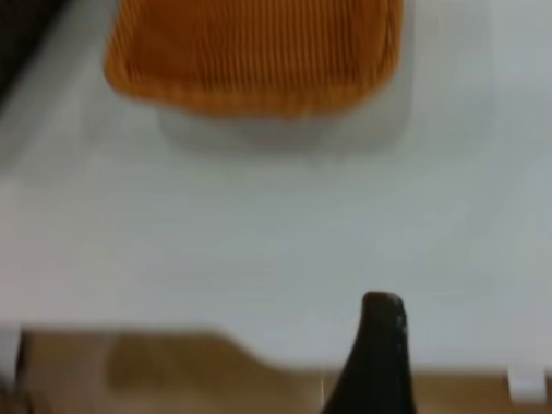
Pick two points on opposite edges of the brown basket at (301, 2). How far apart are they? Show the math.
Real size ≈ 18.9 cm
Edge pixels: (121, 2), (402, 2)
Size in the image = 402 - 121 = 281 px
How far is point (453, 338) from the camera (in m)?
0.430
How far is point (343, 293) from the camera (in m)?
0.447
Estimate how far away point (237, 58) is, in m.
0.518
